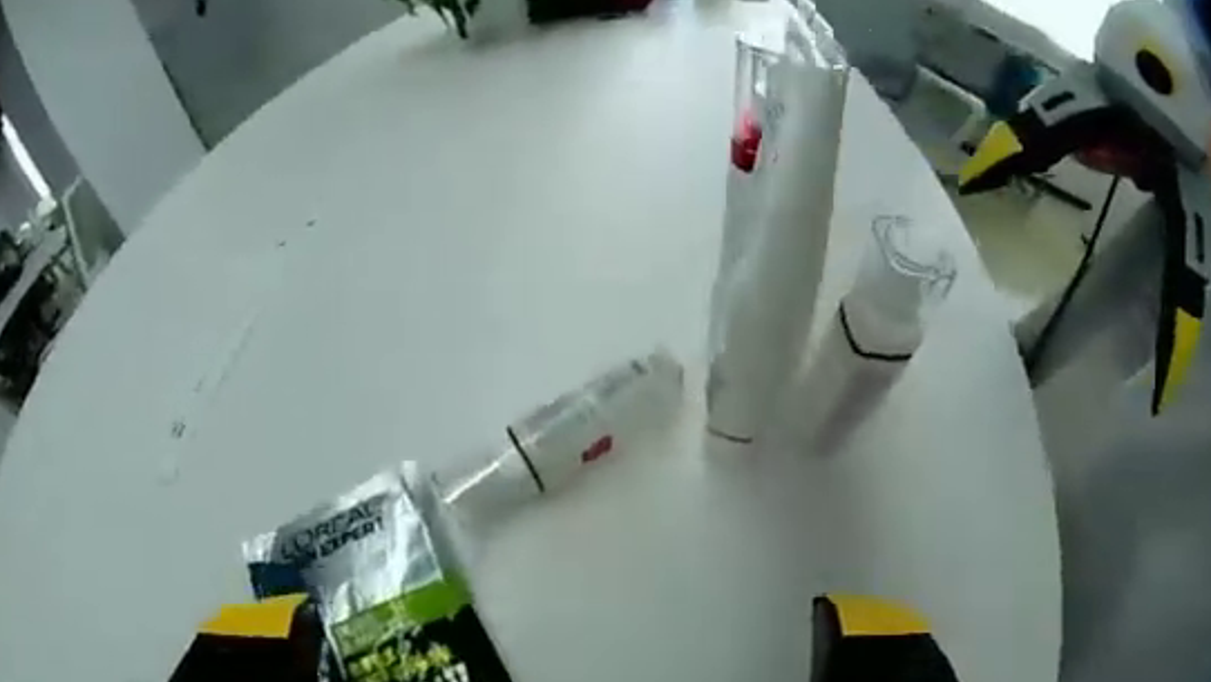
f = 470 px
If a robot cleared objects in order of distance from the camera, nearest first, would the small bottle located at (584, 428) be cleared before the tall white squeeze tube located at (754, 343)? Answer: no
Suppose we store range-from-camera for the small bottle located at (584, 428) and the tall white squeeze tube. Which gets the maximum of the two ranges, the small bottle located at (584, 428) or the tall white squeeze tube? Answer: the small bottle
